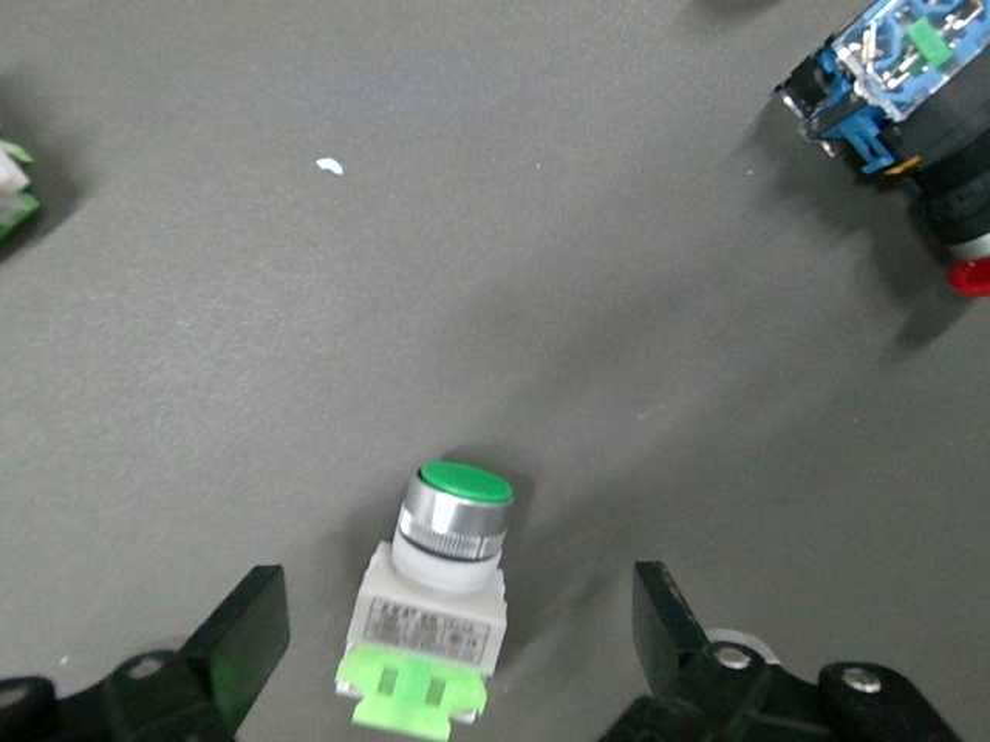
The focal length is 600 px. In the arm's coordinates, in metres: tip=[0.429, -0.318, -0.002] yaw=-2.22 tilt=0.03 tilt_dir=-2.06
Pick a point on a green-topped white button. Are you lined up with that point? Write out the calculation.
Green-topped white button: at (435, 602)
Where the gripper would land: (462, 604)
Gap right in the image ~ -0.006 m
Gap up in the image ~ 0.009 m
Image right, in the arm's axes = (cos(yaw), sin(yaw)) = (cos(-2.22), sin(-2.22)) = (-0.605, -0.797)
Image up, in the arm's axes = (-sin(yaw), cos(yaw)) = (0.797, -0.605)
Move = gap right * image right + gap up * image up = -0.006 * (-0.605, -0.797) + 0.009 * (0.797, -0.605) = (0.011, -0.001) m
New position = tip + move = (0.429, -0.318) + (0.011, -0.001) = (0.440, -0.319) m
Length of the move = sqrt(0.011**2 + (-0.001)**2) = 0.011 m
Lined up (within 0.02 m)? 0.011 < 0.02, so yes
